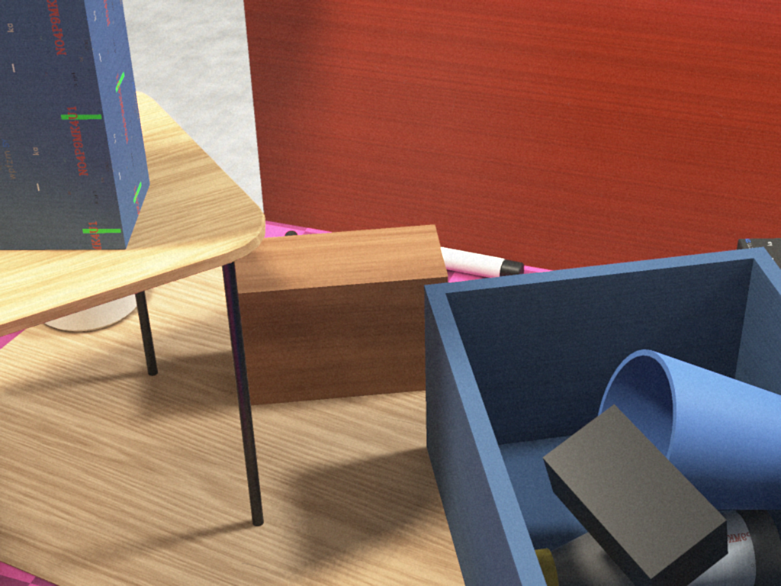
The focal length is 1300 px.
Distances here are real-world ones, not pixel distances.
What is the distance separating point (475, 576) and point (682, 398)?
5.52 inches

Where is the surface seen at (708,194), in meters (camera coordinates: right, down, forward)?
(0.291, -0.090, 1.187)

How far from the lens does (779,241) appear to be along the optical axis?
2.792ft

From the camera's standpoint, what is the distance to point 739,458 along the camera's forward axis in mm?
638

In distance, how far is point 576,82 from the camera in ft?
3.844

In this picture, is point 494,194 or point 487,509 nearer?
point 487,509

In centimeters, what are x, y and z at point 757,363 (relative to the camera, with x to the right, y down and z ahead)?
(21.3, 4.1, 75.5)

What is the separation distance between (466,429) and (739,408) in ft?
0.446

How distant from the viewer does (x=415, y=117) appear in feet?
4.103

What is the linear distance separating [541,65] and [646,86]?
0.316 ft

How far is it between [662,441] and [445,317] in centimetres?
13.5

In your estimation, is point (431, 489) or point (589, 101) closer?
point (431, 489)

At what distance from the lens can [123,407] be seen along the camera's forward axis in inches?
32.94

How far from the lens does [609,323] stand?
753mm

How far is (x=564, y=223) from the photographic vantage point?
125.8cm

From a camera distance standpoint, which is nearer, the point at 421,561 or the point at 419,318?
the point at 421,561

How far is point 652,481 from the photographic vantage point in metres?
0.588
